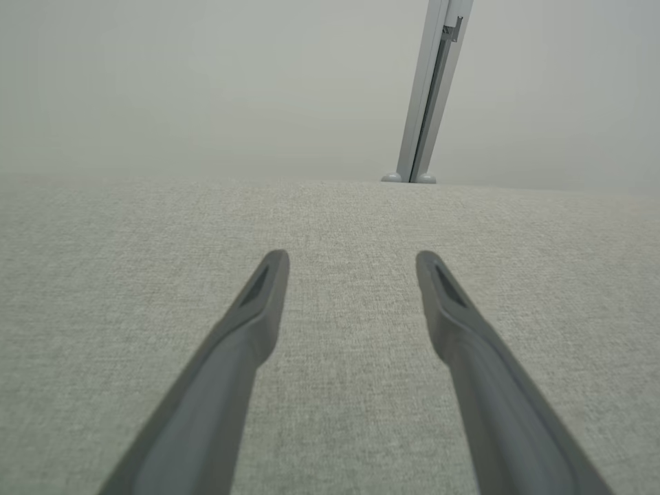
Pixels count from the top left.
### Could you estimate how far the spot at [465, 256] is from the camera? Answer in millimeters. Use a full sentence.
The spot at [465, 256] appears at a camera distance of 227 mm.

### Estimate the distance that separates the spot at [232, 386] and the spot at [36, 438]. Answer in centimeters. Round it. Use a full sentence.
The distance separating the spot at [232, 386] and the spot at [36, 438] is roughly 12 cm.

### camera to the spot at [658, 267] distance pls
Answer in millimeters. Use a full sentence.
In camera coordinates, the spot at [658, 267] has a depth of 228 mm.

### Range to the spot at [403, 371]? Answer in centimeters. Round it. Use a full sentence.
The depth of the spot at [403, 371] is 16 cm.

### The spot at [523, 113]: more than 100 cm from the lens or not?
no

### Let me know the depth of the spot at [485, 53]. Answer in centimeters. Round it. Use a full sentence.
The range from the camera to the spot at [485, 53] is 51 cm.

